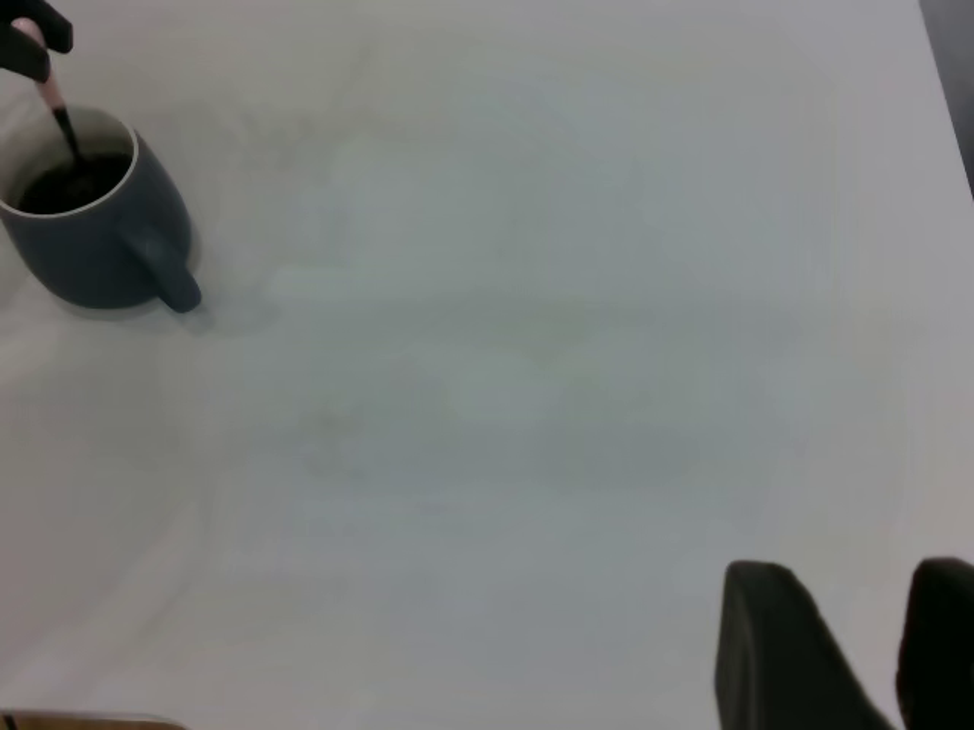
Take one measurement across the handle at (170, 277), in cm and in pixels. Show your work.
Physical span ~ 5.6 cm
Endpoints: (138, 228), (191, 309)
Span in pixels = sqrt((191 - 138)**2 + (309 - 228)**2) = 97 px
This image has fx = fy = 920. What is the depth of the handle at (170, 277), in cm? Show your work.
Depth = focal length * physical span / span in pixels = 920 * 5.6 / 97 = 53.1 cm
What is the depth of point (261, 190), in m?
0.601
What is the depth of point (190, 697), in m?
0.446
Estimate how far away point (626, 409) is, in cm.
52.5
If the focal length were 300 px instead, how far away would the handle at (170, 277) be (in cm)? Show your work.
Depth = focal length * physical span / span in pixels = 300 * 5.6 / 97 = 17.3 cm
